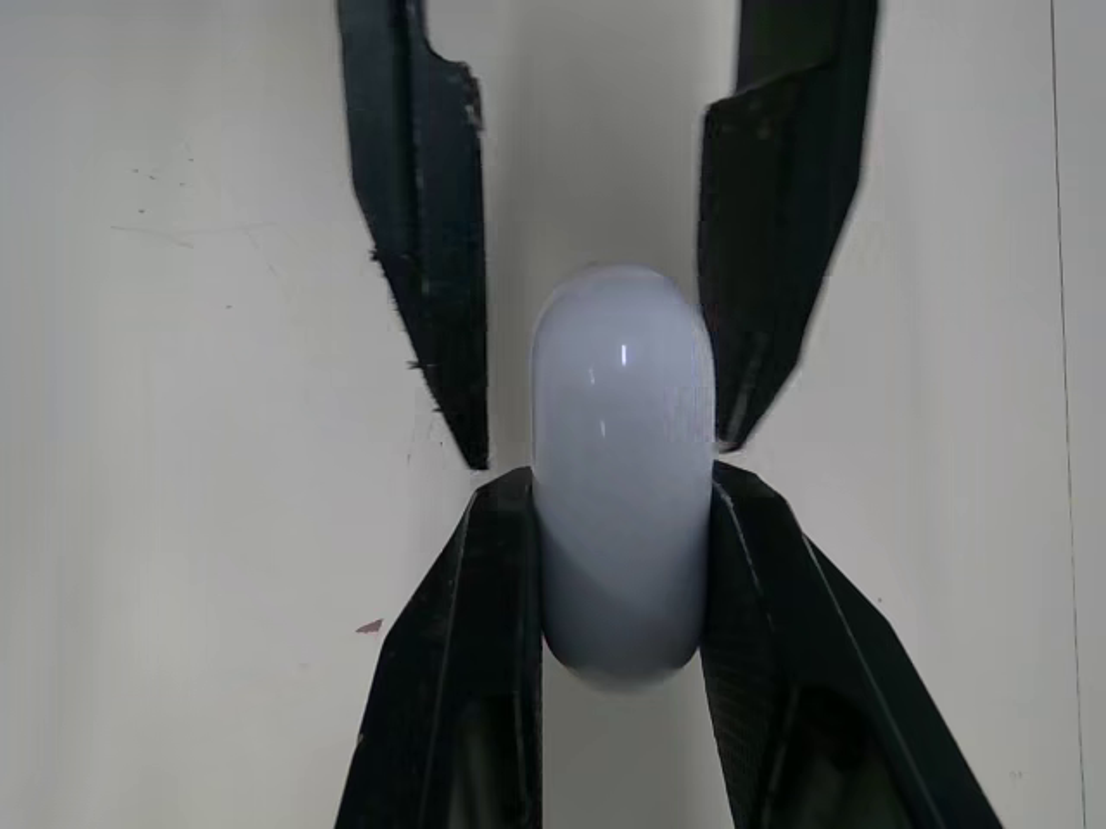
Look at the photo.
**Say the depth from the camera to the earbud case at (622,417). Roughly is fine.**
0.07 m

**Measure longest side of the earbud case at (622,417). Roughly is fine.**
0.05 m

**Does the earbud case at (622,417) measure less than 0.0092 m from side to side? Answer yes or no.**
no

